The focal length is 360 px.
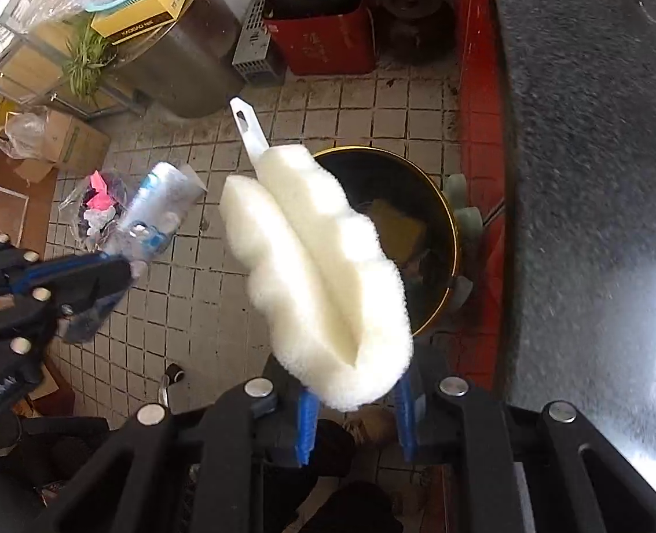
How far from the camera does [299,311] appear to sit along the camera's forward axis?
0.08 m

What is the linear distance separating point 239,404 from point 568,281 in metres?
0.11

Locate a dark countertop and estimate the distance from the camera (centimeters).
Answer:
[644, 202], 9.2 centimeters

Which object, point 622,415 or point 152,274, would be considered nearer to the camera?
point 622,415

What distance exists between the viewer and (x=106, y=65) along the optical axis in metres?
0.70

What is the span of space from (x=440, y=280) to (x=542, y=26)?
0.30m

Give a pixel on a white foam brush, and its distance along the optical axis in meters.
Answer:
(320, 272), 0.089 meters

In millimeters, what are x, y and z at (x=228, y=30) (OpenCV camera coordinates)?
(-309, -683, 848)

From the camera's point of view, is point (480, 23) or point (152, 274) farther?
point (152, 274)

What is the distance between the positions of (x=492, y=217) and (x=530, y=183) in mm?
249

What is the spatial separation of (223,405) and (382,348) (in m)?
0.04

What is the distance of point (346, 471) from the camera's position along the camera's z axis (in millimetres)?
741

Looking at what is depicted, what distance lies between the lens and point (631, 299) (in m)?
0.09

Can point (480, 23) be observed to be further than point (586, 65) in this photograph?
Yes

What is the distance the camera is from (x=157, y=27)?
65.3 cm

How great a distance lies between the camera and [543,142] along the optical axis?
0.345 feet

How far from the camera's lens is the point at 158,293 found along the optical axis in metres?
1.05

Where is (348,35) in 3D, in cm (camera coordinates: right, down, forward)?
(4.1, -56.9, 74.4)

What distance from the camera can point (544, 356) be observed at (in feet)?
0.33
